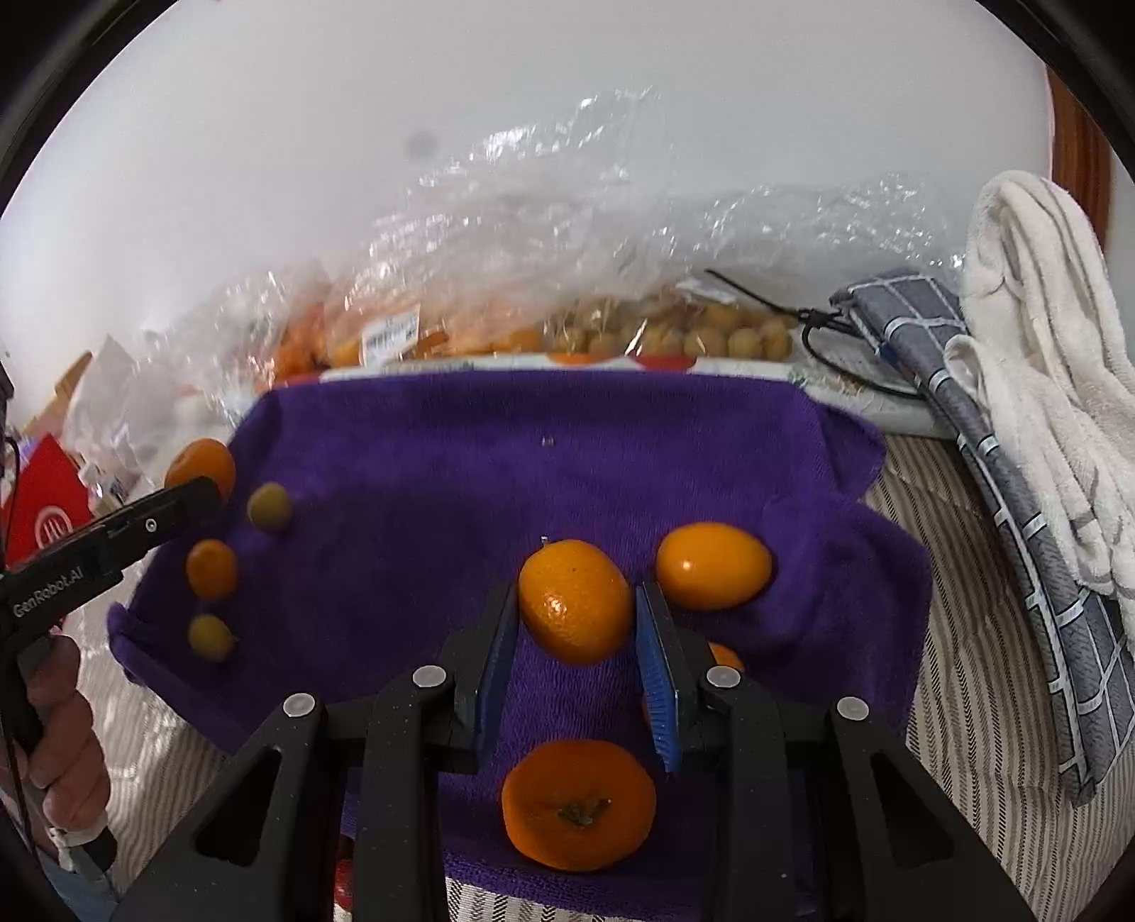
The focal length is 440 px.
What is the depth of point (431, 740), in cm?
6.3
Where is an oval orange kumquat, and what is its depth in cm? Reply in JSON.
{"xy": [575, 603], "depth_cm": 11.2}
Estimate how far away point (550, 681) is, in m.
0.14
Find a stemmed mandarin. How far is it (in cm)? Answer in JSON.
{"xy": [579, 806], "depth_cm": 8.4}
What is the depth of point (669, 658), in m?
0.08
